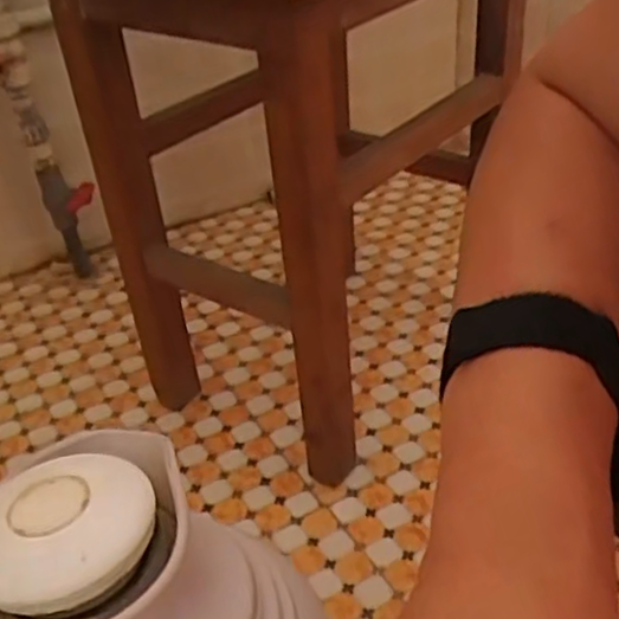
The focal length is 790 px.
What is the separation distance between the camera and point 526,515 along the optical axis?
0.209m

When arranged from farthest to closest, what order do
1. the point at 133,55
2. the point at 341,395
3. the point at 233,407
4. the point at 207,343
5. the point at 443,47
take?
the point at 443,47, the point at 207,343, the point at 233,407, the point at 341,395, the point at 133,55

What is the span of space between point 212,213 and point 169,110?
442mm

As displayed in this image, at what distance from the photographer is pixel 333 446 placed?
28.07 inches

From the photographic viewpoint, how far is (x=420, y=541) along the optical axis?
67.0 centimetres

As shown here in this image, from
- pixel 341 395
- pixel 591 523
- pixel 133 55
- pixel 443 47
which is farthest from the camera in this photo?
pixel 443 47

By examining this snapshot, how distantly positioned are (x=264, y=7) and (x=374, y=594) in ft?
1.447

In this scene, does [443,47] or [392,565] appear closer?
[392,565]

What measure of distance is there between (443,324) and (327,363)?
12.66 inches

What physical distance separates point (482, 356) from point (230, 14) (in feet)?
1.117

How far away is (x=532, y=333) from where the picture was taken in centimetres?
25.7

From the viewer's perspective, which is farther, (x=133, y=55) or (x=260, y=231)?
(x=260, y=231)

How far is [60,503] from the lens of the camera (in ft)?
0.715

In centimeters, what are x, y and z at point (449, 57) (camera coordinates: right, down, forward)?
(22.2, -39.4, 127.7)

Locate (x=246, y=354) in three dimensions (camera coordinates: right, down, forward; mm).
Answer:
(-71, 53, 911)

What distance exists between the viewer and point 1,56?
87.1cm

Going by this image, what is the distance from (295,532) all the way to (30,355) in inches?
16.47

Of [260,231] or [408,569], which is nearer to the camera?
[408,569]

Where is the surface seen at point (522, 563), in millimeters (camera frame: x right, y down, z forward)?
(57, 68, 203)

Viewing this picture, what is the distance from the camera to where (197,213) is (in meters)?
1.147

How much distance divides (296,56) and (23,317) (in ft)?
2.020

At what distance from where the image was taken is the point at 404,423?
79.4 centimetres

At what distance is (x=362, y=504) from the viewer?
2.337 ft
